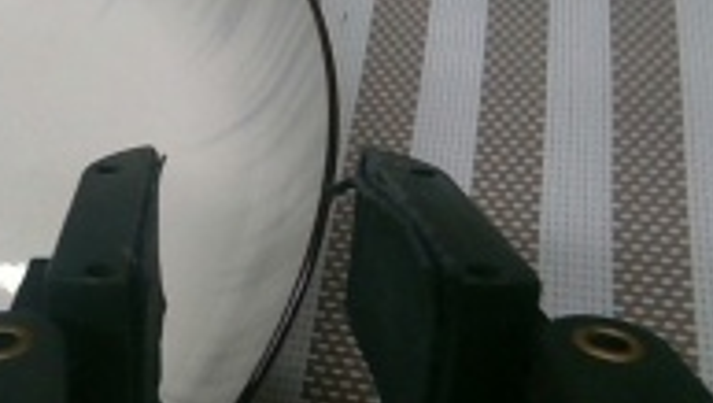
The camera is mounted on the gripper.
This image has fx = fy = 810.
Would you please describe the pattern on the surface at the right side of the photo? It has alternating pale and brown stripes, with small light flecks across the brown ones.
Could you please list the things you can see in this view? I can see a round white plate-like object with a dark rim, a striped woven surface, and two dark gripper fingers.
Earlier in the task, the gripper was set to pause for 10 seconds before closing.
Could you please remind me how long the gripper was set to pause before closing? It was set to pause for 10 seconds before closing.
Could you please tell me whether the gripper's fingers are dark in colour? Yes, the gripper's fingers are dark.
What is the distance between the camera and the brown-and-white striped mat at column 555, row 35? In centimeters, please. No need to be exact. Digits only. 16
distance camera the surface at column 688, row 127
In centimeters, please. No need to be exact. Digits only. 15
